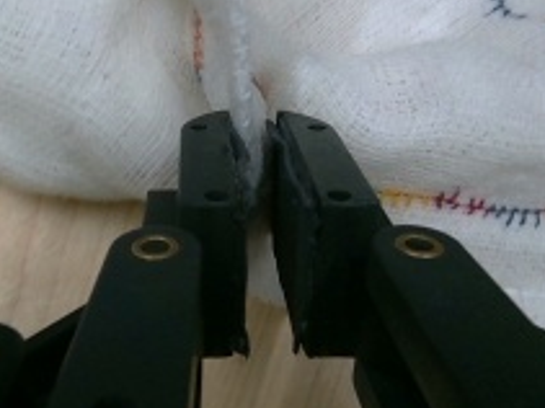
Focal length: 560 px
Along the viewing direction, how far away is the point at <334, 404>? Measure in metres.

0.113 metres

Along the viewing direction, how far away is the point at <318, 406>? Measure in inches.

4.4 inches

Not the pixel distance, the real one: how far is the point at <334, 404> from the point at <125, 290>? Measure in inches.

2.5 inches

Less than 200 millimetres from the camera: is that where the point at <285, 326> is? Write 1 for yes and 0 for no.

1

